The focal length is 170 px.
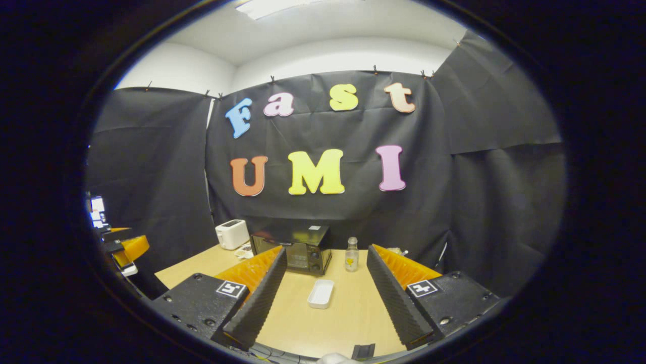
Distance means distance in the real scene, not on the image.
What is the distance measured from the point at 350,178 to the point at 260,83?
1.244 m

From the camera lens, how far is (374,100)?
2.903ft

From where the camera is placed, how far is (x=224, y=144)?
1.076 metres

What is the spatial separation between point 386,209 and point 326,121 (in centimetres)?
71.7

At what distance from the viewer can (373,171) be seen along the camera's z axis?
0.902 metres

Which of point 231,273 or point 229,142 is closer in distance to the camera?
point 231,273

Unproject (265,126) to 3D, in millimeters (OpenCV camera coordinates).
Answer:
(-405, -473, 1015)

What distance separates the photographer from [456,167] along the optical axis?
735 mm

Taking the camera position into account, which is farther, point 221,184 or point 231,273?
point 221,184

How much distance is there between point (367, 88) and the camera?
2.912 feet

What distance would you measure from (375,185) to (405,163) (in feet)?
0.776

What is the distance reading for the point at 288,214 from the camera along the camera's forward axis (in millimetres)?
1028

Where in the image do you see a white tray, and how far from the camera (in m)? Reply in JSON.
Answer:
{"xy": [322, 293], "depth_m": 0.473}

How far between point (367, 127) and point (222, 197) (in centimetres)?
120.6

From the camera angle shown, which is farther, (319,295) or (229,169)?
(229,169)

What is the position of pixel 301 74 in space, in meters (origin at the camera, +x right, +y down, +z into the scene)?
(-0.185, -1.046, 1.021)

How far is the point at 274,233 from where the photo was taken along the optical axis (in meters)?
0.711

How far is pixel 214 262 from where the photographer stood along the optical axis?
2.186 feet
